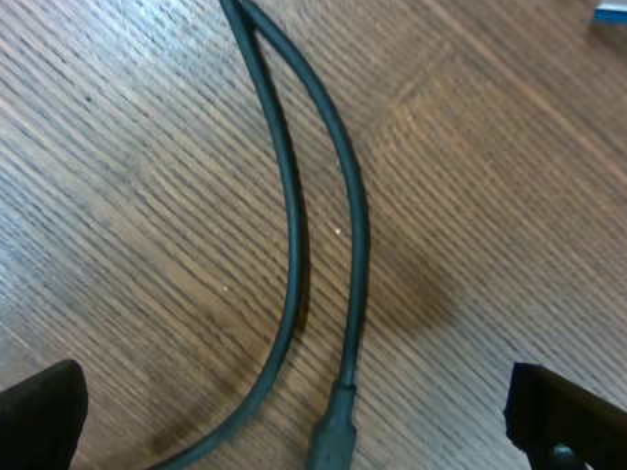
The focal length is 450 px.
State the gripper-frame displacement from the fingertips to the small plug at (333, 437). A rough figure will do.
right 0 inches; down 1 inch; forward 0 inches

